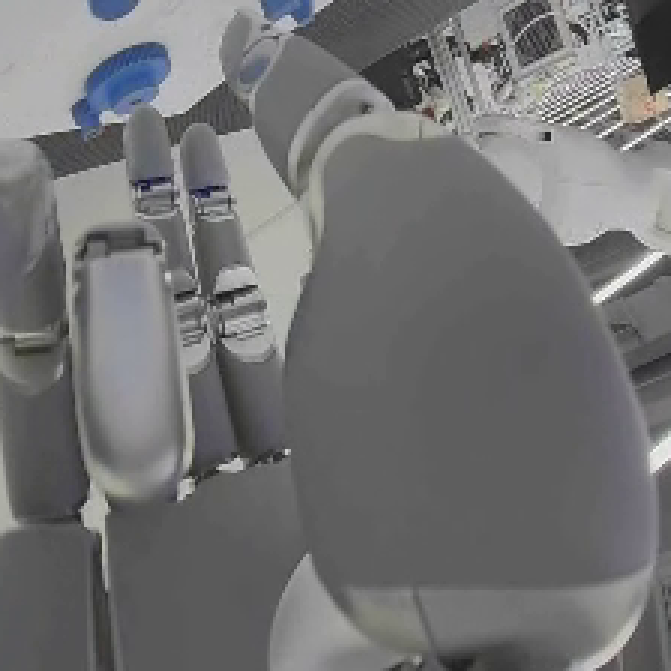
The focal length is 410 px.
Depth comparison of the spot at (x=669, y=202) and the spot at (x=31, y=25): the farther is the spot at (x=669, y=202).
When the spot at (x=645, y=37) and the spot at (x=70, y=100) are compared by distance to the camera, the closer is the spot at (x=70, y=100).
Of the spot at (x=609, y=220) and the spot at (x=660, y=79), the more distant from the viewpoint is the spot at (x=660, y=79).
